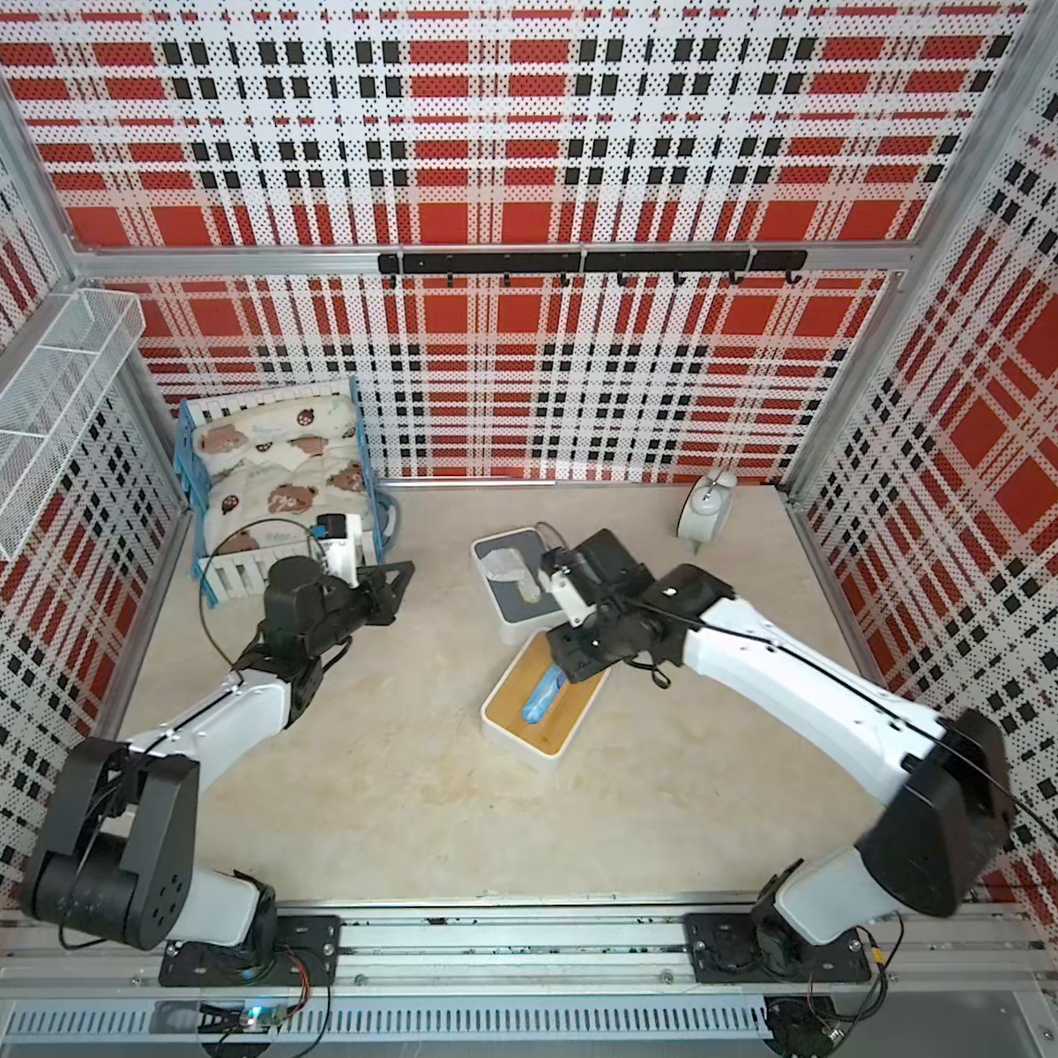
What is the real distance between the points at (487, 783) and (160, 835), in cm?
52.8
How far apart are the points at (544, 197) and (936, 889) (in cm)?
85.1
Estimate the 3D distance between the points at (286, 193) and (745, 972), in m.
1.109
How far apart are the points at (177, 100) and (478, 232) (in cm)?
39.7
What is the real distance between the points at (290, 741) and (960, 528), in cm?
96.2
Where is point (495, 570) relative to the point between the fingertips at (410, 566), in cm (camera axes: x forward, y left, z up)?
15.0, -12.0, -1.1
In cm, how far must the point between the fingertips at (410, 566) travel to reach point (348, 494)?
29.7
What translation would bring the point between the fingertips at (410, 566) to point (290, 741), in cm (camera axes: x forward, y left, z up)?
5.6, 17.5, -24.9
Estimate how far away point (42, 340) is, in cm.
81.4
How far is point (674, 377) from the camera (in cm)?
111.1
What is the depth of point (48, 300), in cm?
87.4
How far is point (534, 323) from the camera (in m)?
1.029
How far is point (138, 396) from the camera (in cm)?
106.9
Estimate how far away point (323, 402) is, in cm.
109.7
